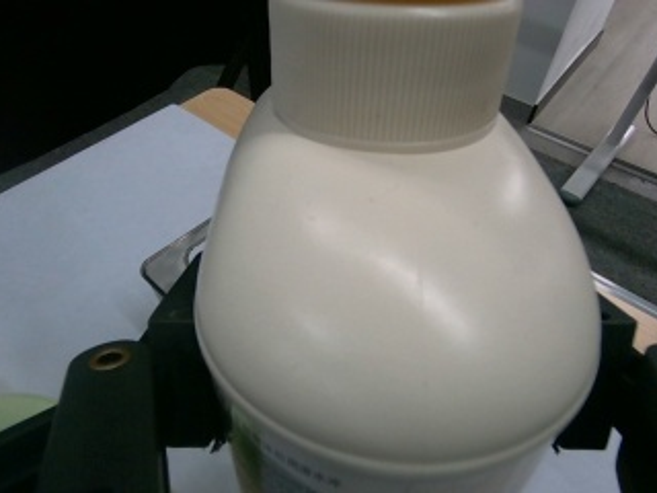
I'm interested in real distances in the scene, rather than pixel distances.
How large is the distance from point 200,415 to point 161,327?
0.017 meters

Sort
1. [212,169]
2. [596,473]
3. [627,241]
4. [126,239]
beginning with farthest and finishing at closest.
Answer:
[627,241], [212,169], [126,239], [596,473]

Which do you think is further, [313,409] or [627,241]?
[627,241]

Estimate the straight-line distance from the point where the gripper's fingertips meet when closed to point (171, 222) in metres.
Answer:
0.374

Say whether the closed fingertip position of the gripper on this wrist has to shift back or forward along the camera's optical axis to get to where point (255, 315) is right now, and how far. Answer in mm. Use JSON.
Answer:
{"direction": "back", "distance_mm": 53}

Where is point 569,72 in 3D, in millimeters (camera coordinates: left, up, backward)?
(-965, 695, -1775)

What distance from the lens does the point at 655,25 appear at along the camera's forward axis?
6.868 feet

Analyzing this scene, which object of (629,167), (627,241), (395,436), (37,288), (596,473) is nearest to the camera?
(395,436)

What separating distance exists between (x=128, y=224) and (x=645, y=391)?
1.487 feet

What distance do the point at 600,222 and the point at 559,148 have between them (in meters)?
0.343

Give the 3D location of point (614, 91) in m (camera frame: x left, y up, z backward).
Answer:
(-1.129, 0.612, -1.747)

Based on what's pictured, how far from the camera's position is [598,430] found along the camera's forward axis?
7.8 centimetres

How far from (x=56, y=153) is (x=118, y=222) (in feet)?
4.217

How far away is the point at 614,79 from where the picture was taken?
5.914 feet

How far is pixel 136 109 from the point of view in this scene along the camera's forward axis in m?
1.615

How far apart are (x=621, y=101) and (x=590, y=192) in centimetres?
59.1

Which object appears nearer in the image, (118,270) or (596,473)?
(596,473)

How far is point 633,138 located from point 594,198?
393 millimetres

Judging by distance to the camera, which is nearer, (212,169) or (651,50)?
(212,169)

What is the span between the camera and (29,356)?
35.4cm

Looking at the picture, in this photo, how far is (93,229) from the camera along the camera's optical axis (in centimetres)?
43.9

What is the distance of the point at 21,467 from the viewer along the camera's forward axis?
0.066m

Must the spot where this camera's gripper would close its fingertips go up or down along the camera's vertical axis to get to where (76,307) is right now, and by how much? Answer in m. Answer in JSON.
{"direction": "down", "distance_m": 0.046}

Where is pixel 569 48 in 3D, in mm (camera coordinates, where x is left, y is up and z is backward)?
(-865, 712, -1590)

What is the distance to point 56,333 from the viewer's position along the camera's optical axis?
1.204 feet

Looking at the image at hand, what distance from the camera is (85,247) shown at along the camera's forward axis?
1.392 ft

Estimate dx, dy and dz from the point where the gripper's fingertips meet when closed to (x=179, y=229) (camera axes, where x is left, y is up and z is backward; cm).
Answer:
(15.6, 2.4, -32.9)
